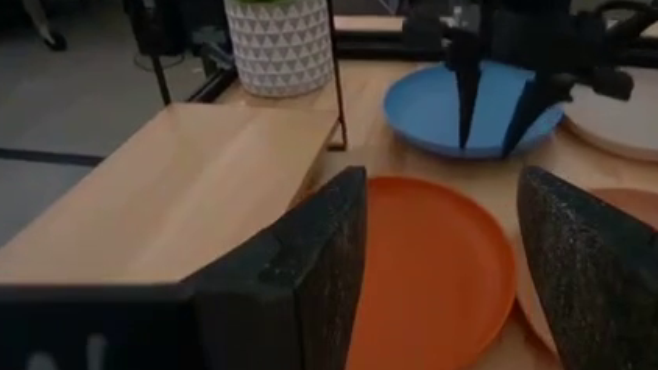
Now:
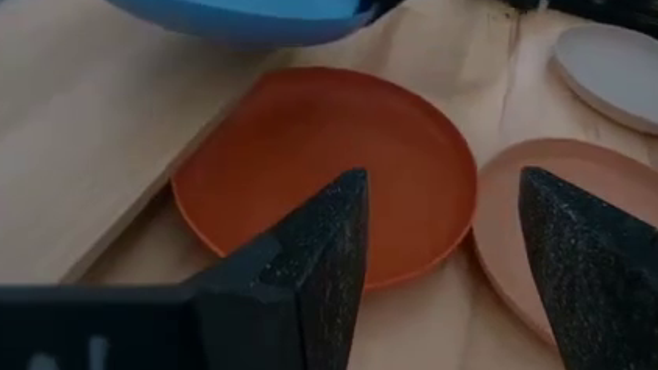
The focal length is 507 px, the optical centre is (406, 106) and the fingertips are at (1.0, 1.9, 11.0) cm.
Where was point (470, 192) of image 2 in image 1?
[507, 264]
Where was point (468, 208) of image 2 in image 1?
[508, 279]
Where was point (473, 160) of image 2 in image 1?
[503, 232]
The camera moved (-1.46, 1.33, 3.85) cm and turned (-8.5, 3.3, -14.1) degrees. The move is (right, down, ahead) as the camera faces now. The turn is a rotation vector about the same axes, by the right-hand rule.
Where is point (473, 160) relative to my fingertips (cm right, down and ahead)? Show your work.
Same point in image 1: (503, 232)
Lens distortion: small
Without the rotation = (503, 232) rotated by (8.5, -3.3, 14.1) degrees = (448, 170)
Disparity in x = 448 − 473 = -25 px
Pixels from centre = 448 − 406 = 42 px
Depth = (focal length × move right − pixels from centre × move ahead) / disparity = (507 × (-1.46) − 42 × 3.85) / (-25) = (-740.22 − 161.7) / (-25) = -901.92 / (-25) = 36.1 cm
Right of the camera = (x − centre x) × depth / focal length = (473 − 406) × 36.1 / 507 = 4.8 cm
Down from the camera = (y − centre y) × depth / focal length = (160 − 106) × 36.1 / 507 = 3.8 cm
Offset = (right, down, depth) − fingertips = (4.8, 3.8, 36.1) − (1.0, 1.9, 11.0) = (3.8, 1.9, 25.1) cm
Between the fingers? no
